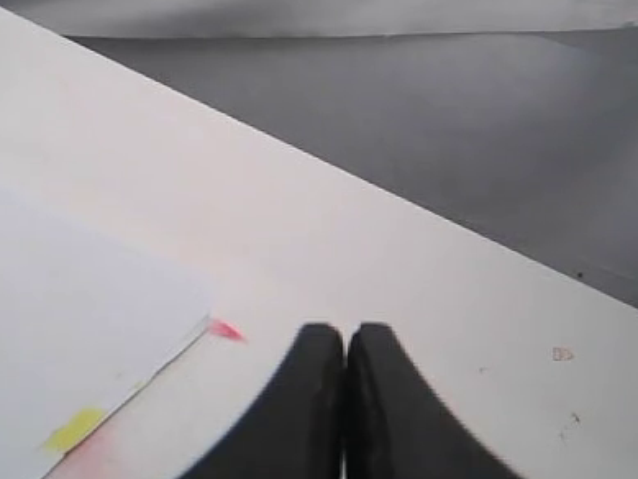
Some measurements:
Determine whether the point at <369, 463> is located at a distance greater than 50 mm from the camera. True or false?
True
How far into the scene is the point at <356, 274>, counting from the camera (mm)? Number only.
574
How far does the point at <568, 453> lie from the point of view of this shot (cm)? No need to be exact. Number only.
48
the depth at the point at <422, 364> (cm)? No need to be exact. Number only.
51
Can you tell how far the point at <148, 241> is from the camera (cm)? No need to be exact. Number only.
52
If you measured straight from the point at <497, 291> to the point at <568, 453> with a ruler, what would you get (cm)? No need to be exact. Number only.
17
